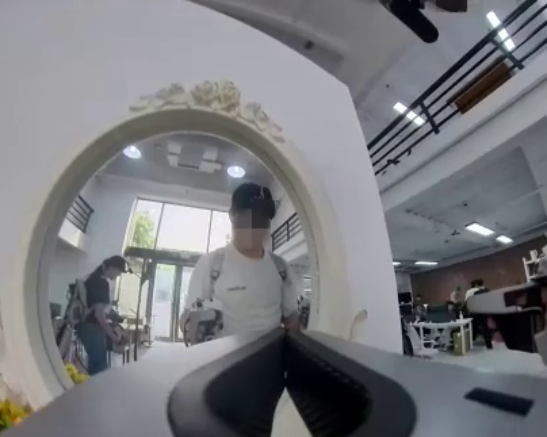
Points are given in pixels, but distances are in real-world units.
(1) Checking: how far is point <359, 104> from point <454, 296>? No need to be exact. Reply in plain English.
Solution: About 5.5 m.
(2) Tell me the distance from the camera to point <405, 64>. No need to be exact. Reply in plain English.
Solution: Looks like 3.4 m.
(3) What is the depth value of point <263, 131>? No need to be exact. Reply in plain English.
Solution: It's roughly 0.4 m from the lens.
